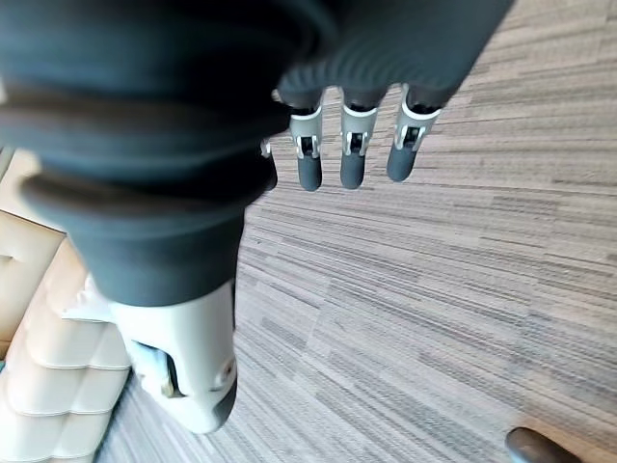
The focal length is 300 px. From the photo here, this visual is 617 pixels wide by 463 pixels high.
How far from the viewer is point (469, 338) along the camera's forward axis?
0.570 meters

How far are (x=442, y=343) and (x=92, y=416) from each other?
1346mm

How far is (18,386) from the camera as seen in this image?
1.060m

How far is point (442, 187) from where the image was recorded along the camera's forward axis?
0.688 metres

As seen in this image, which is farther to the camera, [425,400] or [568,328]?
[425,400]

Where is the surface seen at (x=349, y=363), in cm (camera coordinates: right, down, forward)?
(12.7, 27.2, 71.0)

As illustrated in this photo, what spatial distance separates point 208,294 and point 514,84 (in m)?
0.830

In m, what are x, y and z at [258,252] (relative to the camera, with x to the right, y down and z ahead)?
(-0.124, 0.021, 1.036)

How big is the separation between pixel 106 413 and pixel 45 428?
0.212 m

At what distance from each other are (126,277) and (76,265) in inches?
52.00

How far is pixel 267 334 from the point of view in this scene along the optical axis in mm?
898

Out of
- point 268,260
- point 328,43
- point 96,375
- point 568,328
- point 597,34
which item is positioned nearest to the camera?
point 328,43

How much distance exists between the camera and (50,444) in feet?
3.671

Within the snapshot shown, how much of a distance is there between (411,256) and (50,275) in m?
1.352

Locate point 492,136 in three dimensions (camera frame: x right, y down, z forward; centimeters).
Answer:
(41.5, -23.1, 64.5)

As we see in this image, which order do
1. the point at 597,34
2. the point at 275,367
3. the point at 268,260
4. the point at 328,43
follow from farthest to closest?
1. the point at 268,260
2. the point at 275,367
3. the point at 597,34
4. the point at 328,43

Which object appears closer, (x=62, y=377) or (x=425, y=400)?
(x=425, y=400)

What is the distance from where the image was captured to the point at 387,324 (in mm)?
680

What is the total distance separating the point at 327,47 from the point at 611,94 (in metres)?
0.758

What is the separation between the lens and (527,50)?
646 mm

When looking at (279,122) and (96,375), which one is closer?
(279,122)

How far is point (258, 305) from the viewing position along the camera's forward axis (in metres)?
0.959

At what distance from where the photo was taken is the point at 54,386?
1097 millimetres
